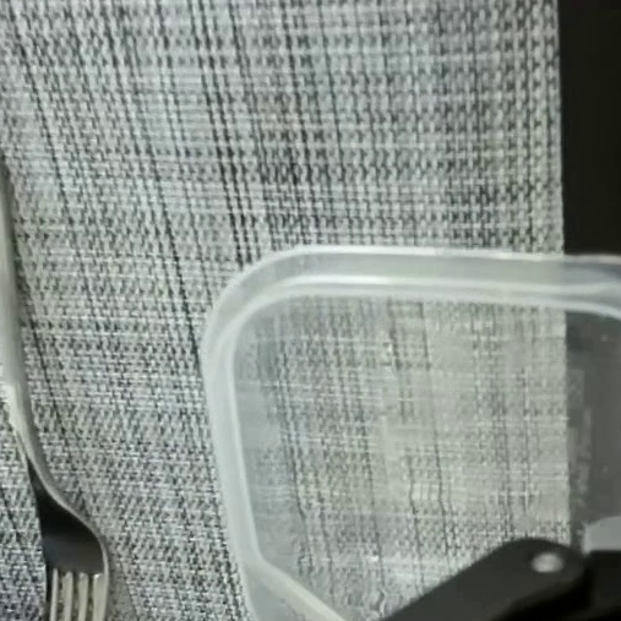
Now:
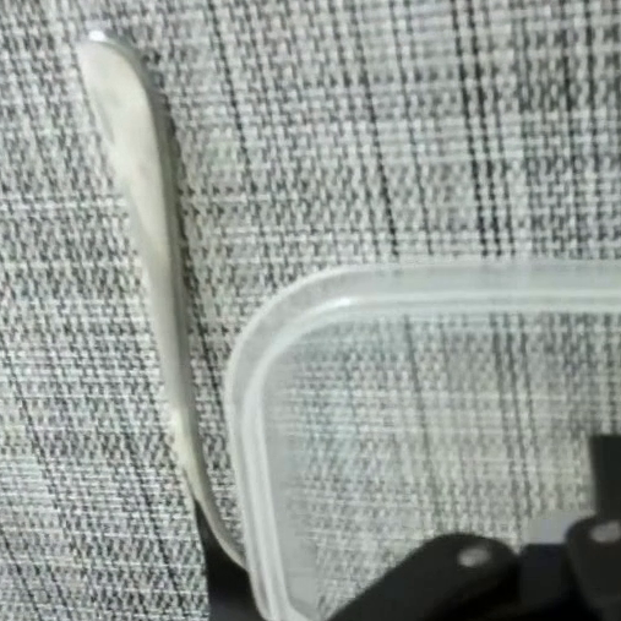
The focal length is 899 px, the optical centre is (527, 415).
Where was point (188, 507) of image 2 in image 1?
[22, 462]
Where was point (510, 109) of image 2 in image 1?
[254, 180]
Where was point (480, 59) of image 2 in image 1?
[231, 144]
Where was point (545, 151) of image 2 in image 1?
[280, 210]
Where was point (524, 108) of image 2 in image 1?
[264, 180]
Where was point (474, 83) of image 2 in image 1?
[228, 161]
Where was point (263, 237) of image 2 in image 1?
[80, 257]
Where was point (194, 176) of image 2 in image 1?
[24, 210]
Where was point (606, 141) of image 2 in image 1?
[322, 207]
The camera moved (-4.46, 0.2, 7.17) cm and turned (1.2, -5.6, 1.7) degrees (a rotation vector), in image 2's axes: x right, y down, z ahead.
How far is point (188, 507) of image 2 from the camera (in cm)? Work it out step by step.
Same point in image 1: (22, 462)
Lens distortion: small
Corrected for the turn = (22, 462) rotated by (-1.2, 5.6, -1.7) degrees = (133, 491)
Disparity in x = 133 - 188 = -55 px
Pixels from centre = 133 - 527 = -394 px
Depth = (focal length × move right - pixels from centre × move ahead) / disparity = (899 × (-4.46) - (-394) × 7.17) / (-55) = (-4009.54 - (-2824.98)) / (-55) = -1184.56 / (-55) = 21.5 cm
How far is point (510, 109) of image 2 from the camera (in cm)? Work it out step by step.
Same point in image 1: (254, 180)
Lens distortion: small
Corrected for the turn = (254, 180) rotated by (-1.2, 5.6, -1.7) degrees = (342, 212)
Disparity in x = 342 - 510 = -168 px
Pixels from centre = 342 - 527 = -185 px
Depth = (focal length × move right - pixels from centre × move ahead) / disparity = (899 × (-4.46) - (-185) × 7.17) / (-168) = (-4009.54 - (-1326.45)) / (-168) = -2683.09 / (-168) = 16.0 cm
